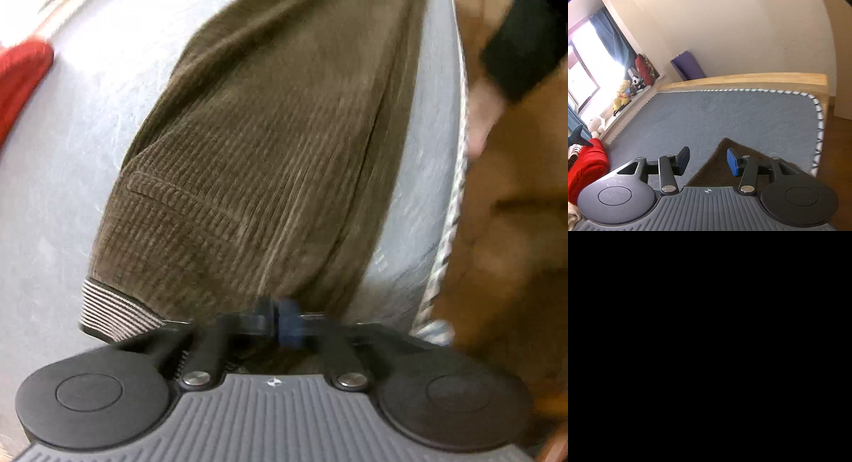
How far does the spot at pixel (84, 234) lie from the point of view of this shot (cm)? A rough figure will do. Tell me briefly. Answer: 22 cm.
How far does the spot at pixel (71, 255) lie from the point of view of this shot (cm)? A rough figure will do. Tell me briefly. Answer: 22 cm.
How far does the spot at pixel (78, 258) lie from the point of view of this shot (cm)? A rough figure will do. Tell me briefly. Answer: 21 cm.
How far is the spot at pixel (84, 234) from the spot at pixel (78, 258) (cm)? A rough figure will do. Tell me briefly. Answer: Around 3 cm.
